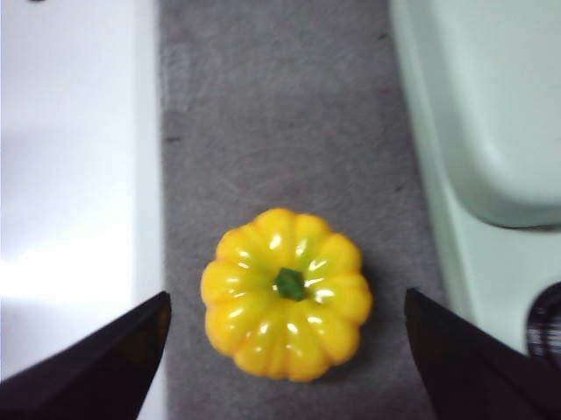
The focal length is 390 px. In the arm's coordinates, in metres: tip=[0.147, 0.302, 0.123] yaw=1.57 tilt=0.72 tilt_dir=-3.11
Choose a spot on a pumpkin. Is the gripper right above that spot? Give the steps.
Pumpkin: at (287, 293)
Going straight down, the gripper lands at: (290, 312)
Gap right in the image ≈ -0.002 m
Gap up in the image ≈ 0.007 m
Image right, in the arm's axes = (cos(yaw), sin(yaw)) = (cos(1.57), sin(1.57)) = (0.001, 1.000)
Image up, in the arm's axes = (-sin(yaw), cos(yaw)) = (-1.000, 0.001)
Move = gap right × image right + gap up × image up = -0.002 × (0.001, 1.000) + 0.007 × (-1.000, 0.001) = (-0.007, -0.002) m
Goal = tip + move = (0.147, 0.302) + (-0.007, -0.002) = (0.140, 0.300) m
Length of the move = √((-0.007)² + (-0.002)²) = 0.007 m
Lined up (within 0.02 m)? 0.007 < 0.02, so yes
